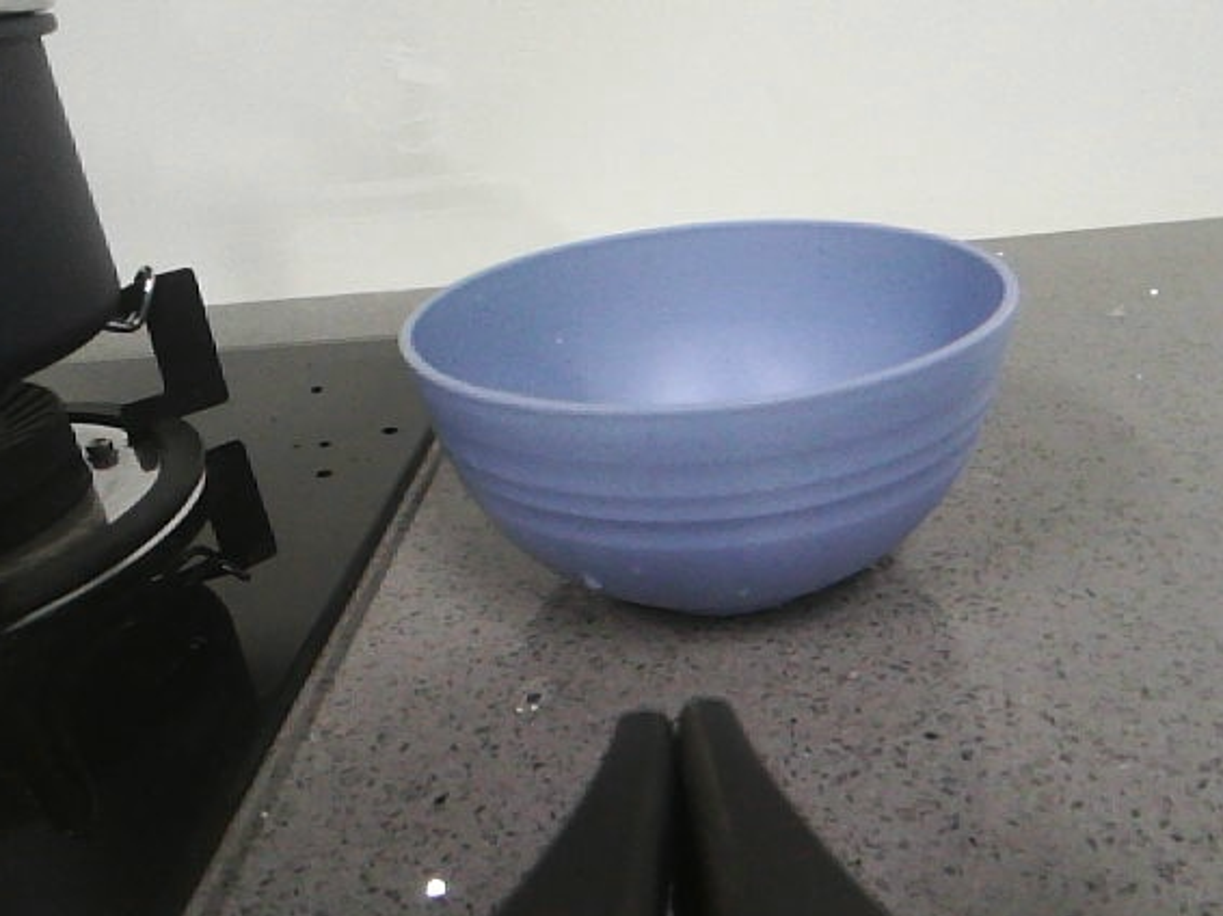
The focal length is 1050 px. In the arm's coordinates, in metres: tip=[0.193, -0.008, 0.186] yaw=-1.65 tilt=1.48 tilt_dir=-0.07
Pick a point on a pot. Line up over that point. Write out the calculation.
Pot: at (27, 195)
Going straight down, the gripper lands: below the picture
Error right in the picture ≈ -0.160 m
Error up in the picture ≈ 0.189 m
Picture right, in the arm's axes = (cos(yaw), sin(yaw)) = (cos(-1.65), sin(-1.65)) = (-0.079, -0.997)
Picture up, in the arm's axes = (-sin(yaw), cos(yaw)) = (0.997, -0.079)
Move = error right * picture right + error up * picture up = -0.160 * (-0.079, -0.997) + 0.189 * (0.997, -0.079) = (0.201, 0.145) m
Target = tip + move = (0.193, -0.008) + (0.201, 0.145) = (0.394, 0.137) m
Length of the move = sqrt(0.201^2 + 0.145^2) = 0.248 m
Lined up before moving (within 0.02 m)? 0.248 >= 0.02, so no
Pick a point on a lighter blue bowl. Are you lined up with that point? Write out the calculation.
Lighter blue bowl: at (705, 411)
Going straight down, the gripper lands: below the picture
Error right in the picture ≈ 0.006 m
Error up in the picture ≈ 0.091 m
Picture right, in the arm's axes = (cos(yaw), sin(yaw)) = (cos(-1.65), sin(-1.65)) = (-0.079, -0.997)
Picture up, in the arm's axes = (-sin(yaw), cos(yaw)) = (0.997, -0.079)
Move = error right * picture right + error up * picture up = 0.006 * (-0.079, -0.997) + 0.091 * (0.997, -0.079) = (0.090, -0.013) m
Target = tip + move = (0.193, -0.008) + (0.090, -0.013) = (0.283, -0.021) m
Length of the move = sqrt(0.090^2 + (-0.013)^2) = 0.091 m
Lined up (within 0.02 m)? 0.091 >= 0.02, so no
